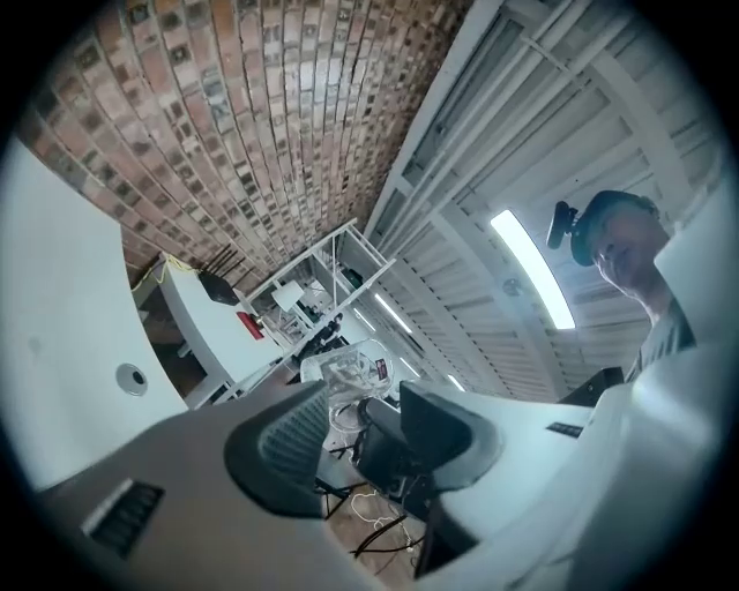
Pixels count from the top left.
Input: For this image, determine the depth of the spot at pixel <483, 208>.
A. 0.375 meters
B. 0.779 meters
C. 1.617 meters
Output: C
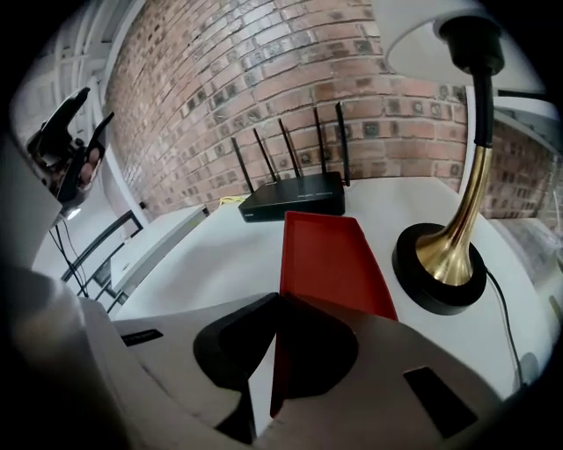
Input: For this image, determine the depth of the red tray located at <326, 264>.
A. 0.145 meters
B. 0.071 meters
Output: A
